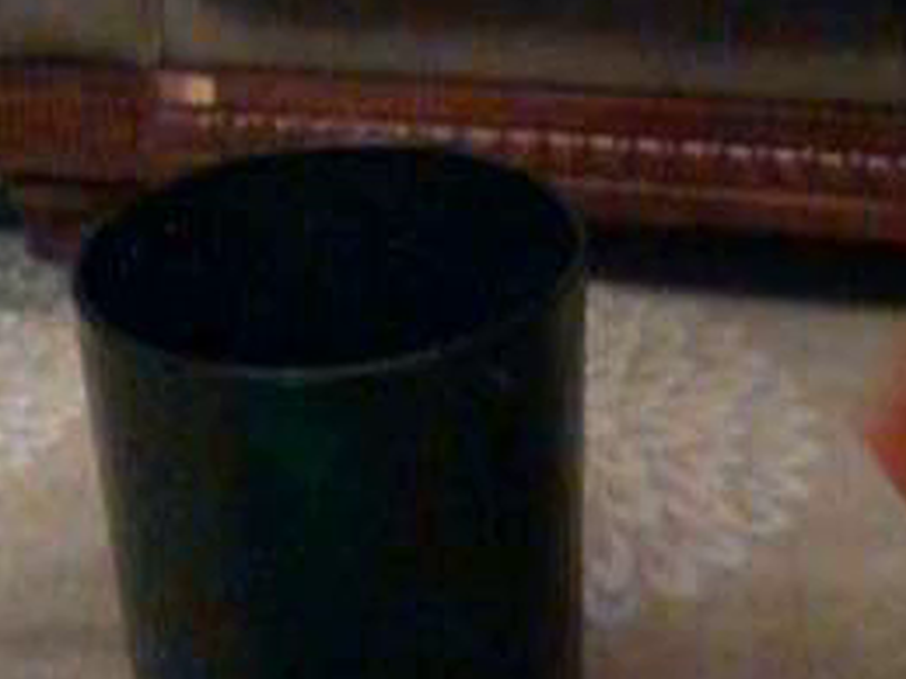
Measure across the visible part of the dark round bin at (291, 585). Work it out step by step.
Physical span ≈ 19.1 cm
Endpoints: (120, 587), (578, 582)
Span in the image = √((578 - 120)² + (587 - 582)²) = 458 px
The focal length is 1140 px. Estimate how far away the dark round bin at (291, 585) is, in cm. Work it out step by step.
Depth = focal length · physical span / span in the image = 1140 · 19.1 / 458 = 47.5 cm
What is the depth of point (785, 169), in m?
0.98
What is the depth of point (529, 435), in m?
0.45
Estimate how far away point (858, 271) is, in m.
1.13
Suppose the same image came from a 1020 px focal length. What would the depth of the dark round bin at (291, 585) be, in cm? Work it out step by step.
Depth = focal length · physical span / span in the image = 1020 · 19.1 / 458 = 42.5 cm
